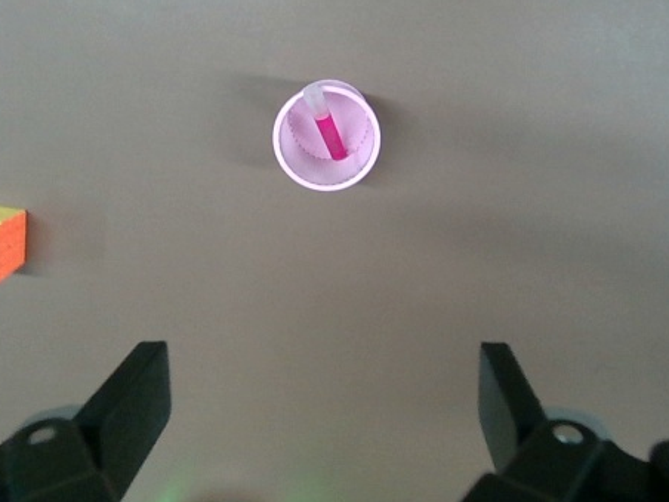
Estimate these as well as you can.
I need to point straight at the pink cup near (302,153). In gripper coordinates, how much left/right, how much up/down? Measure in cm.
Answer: 4.7 centimetres left, 4.0 centimetres up
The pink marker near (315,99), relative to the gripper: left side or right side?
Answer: left
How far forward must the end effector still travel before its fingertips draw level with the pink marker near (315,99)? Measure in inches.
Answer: 12.3 inches
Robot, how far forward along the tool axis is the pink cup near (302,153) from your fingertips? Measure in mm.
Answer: 405 millimetres
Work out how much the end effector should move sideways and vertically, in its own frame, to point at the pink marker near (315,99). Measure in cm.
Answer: 2.7 centimetres left, 8.9 centimetres up
